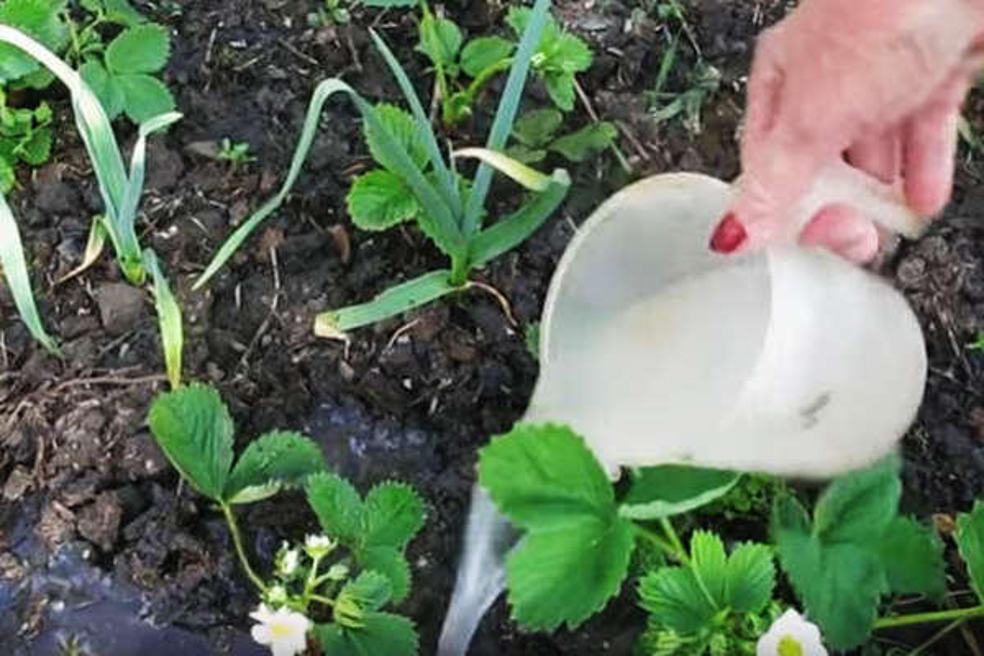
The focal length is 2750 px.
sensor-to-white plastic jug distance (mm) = 1162
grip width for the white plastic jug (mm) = 118
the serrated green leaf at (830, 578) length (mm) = 66
